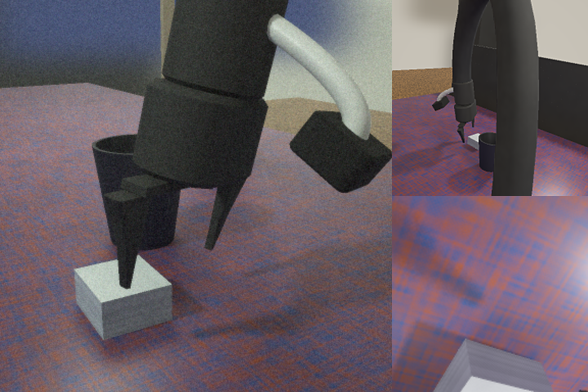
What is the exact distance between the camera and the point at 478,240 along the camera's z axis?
0.401ft

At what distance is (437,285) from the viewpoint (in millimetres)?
130

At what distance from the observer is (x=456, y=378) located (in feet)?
0.456

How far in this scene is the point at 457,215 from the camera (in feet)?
0.378
